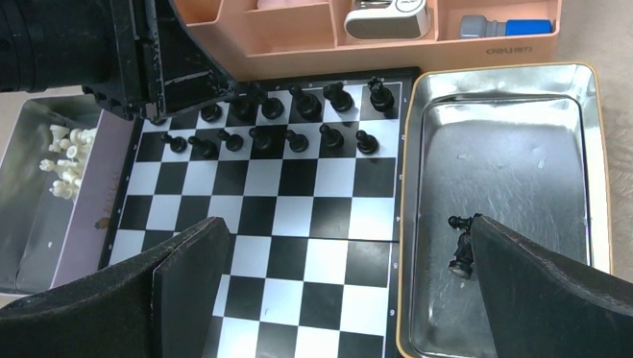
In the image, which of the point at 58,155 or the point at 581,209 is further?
the point at 58,155

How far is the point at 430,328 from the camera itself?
27.7 cm

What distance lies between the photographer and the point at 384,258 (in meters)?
0.29

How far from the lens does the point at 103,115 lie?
0.40 m

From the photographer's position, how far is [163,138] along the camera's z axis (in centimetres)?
39.0

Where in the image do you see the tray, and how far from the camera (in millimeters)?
(514,156), 289 millimeters

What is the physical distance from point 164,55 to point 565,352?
0.908 ft

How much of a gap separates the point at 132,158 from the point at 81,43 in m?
0.19

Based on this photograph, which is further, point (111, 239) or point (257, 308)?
point (111, 239)

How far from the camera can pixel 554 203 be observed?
26.9 cm

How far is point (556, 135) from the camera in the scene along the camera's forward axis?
0.28 meters

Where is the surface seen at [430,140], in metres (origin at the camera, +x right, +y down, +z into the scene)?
(0.089, -0.030, 0.317)

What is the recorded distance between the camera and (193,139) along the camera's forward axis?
374 millimetres

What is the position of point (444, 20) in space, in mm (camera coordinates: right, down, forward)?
(101, -125, 322)

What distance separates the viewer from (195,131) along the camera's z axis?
1.292ft

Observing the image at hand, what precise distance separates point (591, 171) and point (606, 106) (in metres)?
0.06

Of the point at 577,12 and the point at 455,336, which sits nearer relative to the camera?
the point at 455,336

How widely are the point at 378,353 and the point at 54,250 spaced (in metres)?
0.34
